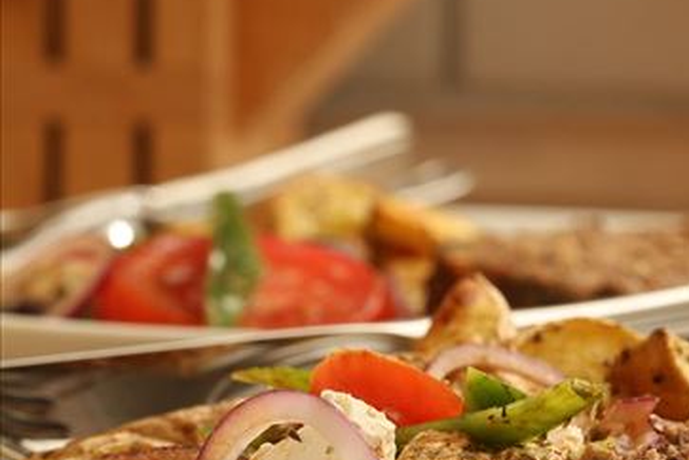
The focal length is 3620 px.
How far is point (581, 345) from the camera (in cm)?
79.3
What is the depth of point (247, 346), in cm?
80.6
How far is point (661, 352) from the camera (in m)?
0.765
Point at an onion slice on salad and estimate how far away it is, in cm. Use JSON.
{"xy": [260, 422], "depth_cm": 67.3}
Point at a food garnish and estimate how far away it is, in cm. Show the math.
Location: (515, 417)
Edge pixels: (397, 443), (604, 392)
Apparent span = sqrt((604 - 397)^2 + (443 - 392)^2) = 213 px
True span ≈ 4.1 cm
Distance from the camera = focal length * true span / apparent span = 3620 * 4.1 / 213 = 69.7 cm
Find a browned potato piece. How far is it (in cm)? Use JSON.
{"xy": [684, 377], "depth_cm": 76.0}
